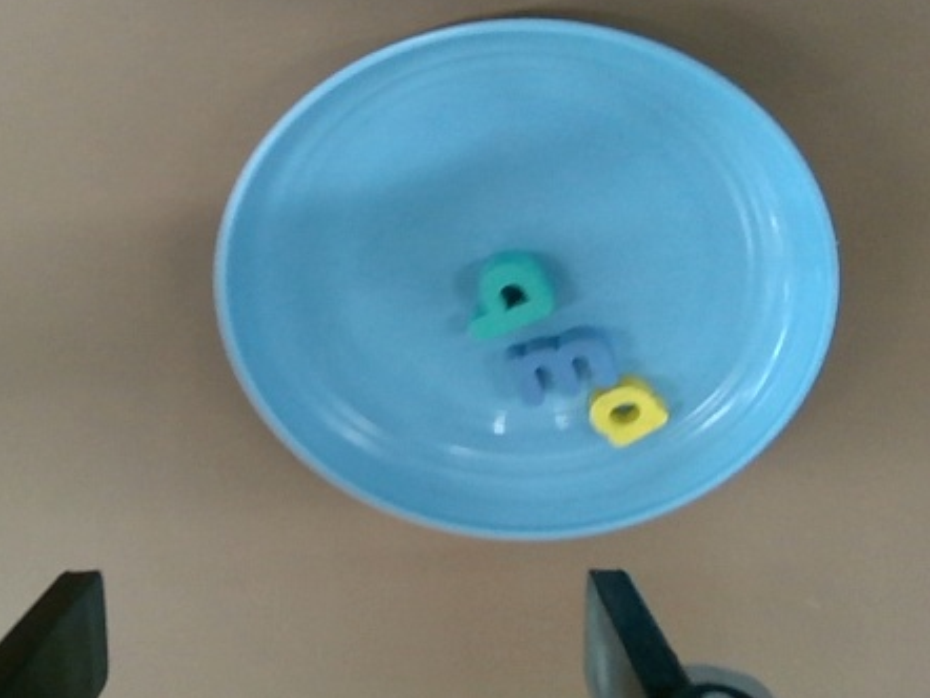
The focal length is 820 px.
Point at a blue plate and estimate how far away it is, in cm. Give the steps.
Position in the image: (583, 146)
Edges: (215, 278), (836, 278)
Size in the image = 836 - 215 = 621 px
Physical size ≈ 19.3 cm
Depth = focal length * physical size / size in the image = 820 * 19.3 / 621 = 25.5 cm
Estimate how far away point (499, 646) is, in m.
0.384
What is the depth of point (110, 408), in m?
0.336
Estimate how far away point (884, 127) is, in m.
0.242
